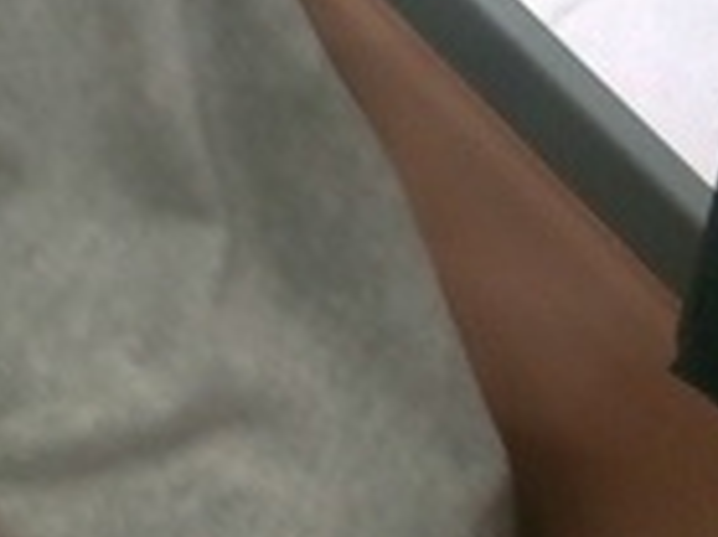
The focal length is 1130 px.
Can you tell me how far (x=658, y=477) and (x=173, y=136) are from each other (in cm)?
7.4

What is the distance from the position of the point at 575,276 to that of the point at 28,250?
0.228ft

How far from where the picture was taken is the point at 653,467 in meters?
0.15

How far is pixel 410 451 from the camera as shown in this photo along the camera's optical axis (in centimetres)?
16.5

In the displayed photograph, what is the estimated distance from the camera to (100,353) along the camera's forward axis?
0.483 ft

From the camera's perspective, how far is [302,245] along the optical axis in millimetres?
155

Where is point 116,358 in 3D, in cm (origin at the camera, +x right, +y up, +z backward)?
(-3.2, -1.2, -14.7)

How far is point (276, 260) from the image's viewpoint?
0.16 m

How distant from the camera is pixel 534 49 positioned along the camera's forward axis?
12.9 centimetres

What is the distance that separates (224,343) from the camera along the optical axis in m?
0.15

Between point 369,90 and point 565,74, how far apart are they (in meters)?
0.03

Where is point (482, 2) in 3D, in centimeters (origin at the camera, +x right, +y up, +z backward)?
(1.3, 2.9, -12.8)

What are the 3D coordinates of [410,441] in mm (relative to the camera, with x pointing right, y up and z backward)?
(6, -24, -164)

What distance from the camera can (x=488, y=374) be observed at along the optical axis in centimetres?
16.6

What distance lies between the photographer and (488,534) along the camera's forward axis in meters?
0.17

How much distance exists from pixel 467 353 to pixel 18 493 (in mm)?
66

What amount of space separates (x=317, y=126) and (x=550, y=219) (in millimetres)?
30

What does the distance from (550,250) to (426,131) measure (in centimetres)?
2.0
